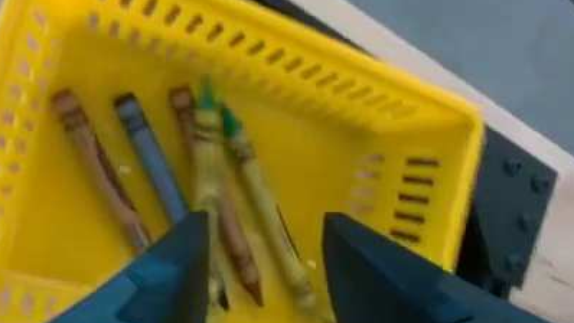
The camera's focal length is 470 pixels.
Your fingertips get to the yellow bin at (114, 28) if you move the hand 0.05 metres left, 0.04 metres up and 0.07 metres forward.
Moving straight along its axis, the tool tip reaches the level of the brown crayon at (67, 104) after 0.06 metres.
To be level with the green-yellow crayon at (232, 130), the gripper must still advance 0.08 metres.
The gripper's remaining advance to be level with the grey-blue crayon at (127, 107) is 0.07 metres.
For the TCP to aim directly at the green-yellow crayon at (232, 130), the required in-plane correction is 0.01 metres left and 0.00 metres up.
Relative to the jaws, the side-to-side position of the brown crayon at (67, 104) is 0.07 metres left.
